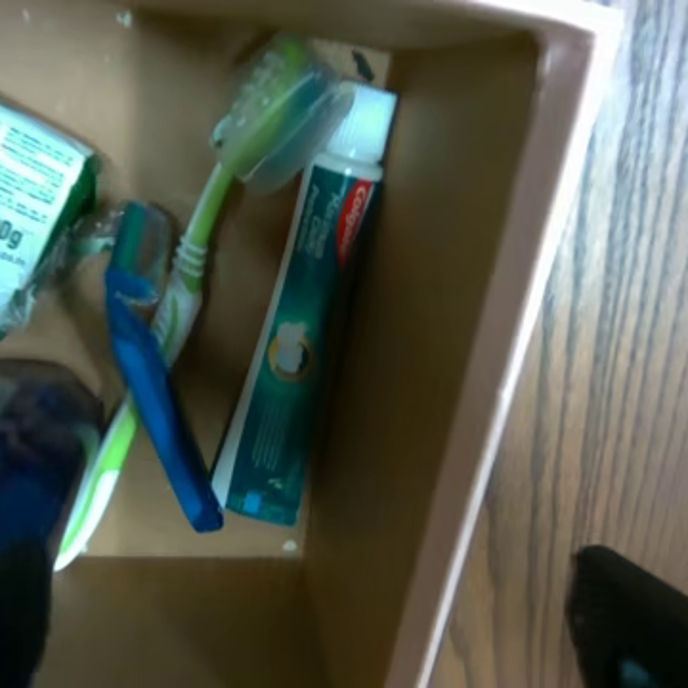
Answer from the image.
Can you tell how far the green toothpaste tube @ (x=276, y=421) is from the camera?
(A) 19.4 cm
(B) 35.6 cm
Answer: A
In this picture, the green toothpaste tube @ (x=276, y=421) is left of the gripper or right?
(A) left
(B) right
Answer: A
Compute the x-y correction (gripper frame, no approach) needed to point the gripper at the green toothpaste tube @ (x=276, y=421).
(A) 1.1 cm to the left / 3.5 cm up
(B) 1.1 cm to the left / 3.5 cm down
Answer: B
